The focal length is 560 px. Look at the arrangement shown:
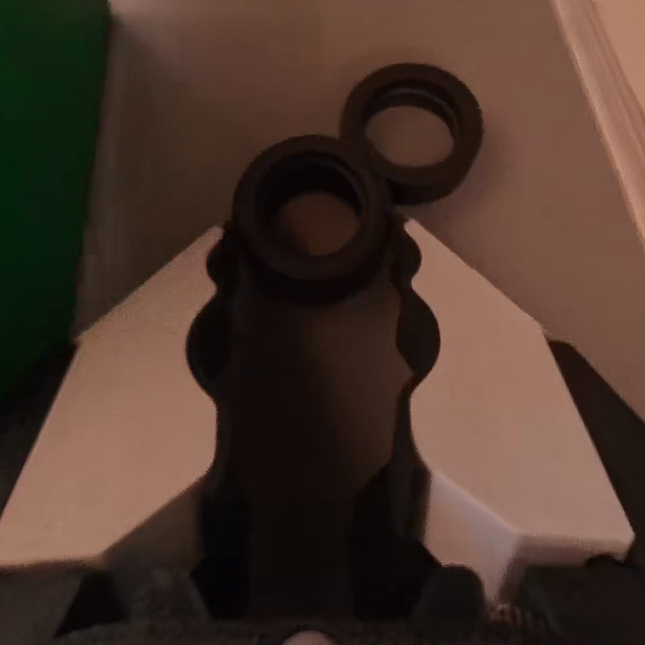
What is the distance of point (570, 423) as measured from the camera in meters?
0.08

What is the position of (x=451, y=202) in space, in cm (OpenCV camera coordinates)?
(4.0, -3.8, 17.1)

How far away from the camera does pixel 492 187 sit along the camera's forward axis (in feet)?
0.56

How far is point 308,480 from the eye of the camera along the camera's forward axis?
15.5 centimetres

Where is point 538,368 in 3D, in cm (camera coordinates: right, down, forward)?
(3.4, 0.7, 8.9)

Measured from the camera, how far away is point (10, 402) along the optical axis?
0.271 feet

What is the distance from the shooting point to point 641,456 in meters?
0.08

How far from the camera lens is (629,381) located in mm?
156

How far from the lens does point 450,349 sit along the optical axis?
9.3 centimetres

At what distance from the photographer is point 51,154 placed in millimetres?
145

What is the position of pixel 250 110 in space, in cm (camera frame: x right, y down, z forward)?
(-2.4, -7.2, 18.2)

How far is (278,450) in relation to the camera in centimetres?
15.7
